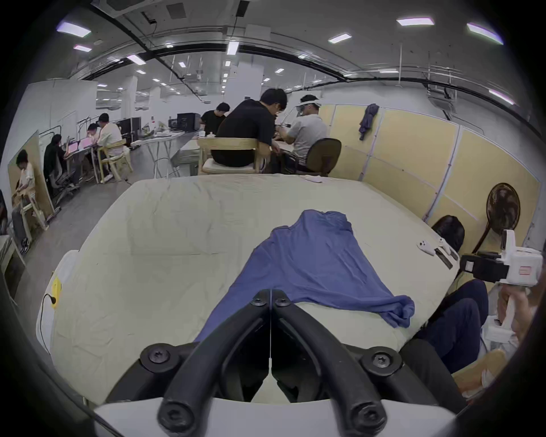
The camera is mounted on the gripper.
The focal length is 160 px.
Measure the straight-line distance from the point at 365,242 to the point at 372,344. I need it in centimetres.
41.5 cm.

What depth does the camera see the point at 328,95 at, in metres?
7.142 m.

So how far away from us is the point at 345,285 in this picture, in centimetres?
41.8 cm.

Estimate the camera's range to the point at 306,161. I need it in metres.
1.473 m.

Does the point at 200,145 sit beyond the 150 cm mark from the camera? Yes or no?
No.

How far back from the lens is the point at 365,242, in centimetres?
59.7 cm.

